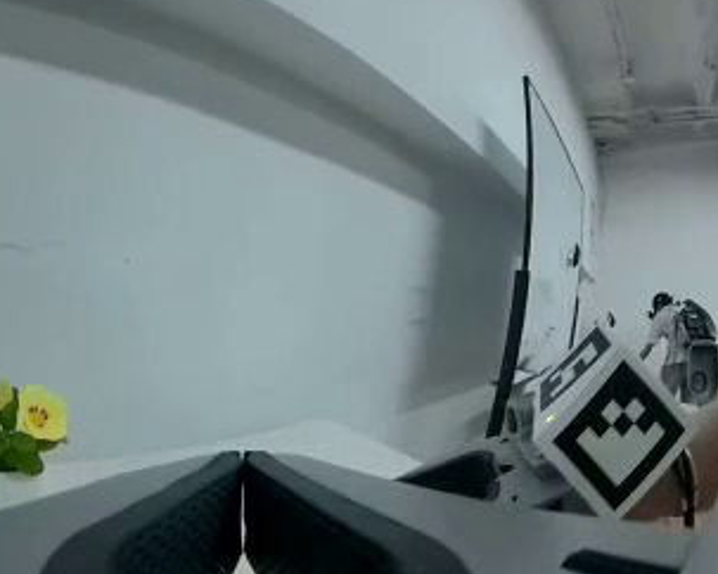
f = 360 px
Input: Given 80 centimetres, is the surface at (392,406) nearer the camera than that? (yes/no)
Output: No.
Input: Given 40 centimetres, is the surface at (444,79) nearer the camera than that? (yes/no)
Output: No.
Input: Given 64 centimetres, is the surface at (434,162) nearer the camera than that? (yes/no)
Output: No.
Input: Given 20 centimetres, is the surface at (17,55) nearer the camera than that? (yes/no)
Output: No.
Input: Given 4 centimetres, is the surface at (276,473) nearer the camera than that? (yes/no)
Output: No.
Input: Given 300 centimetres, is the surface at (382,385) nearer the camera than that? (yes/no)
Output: Yes.
